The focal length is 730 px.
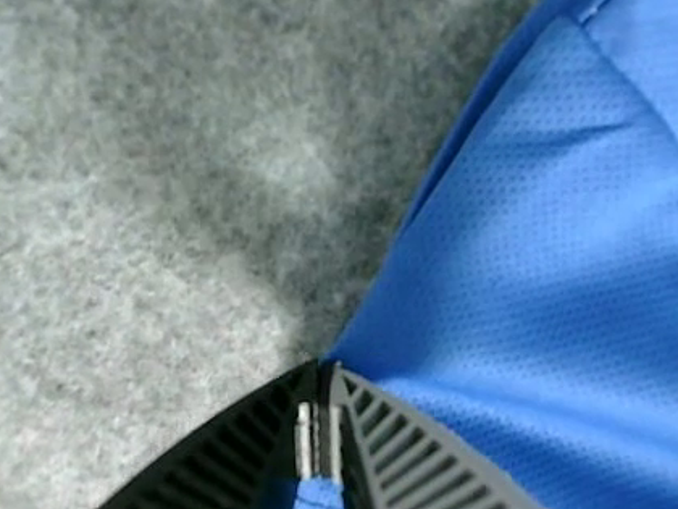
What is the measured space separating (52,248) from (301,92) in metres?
0.049

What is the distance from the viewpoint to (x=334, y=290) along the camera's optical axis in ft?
0.416

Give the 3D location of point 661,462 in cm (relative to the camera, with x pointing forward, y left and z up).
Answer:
(13.7, -6.0, -3.9)

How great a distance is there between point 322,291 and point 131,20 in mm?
52

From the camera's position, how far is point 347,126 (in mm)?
118

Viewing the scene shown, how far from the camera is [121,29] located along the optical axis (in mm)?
111

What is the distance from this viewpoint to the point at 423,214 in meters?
0.122

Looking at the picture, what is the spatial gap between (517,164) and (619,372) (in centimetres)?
4.3

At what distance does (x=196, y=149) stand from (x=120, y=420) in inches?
2.07

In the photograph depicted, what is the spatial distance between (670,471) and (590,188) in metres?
0.058

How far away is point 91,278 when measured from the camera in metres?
0.124

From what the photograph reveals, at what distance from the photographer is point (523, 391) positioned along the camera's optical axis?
0.423ft

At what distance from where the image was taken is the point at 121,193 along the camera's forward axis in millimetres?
120

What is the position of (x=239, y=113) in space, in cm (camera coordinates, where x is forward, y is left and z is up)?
(11.7, 1.6, 2.2)

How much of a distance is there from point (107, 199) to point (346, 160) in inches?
1.55

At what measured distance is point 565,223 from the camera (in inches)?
4.82

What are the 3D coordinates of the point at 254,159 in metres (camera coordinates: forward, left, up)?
(0.119, 0.014, 0.015)

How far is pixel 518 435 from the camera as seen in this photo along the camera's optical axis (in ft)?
0.439
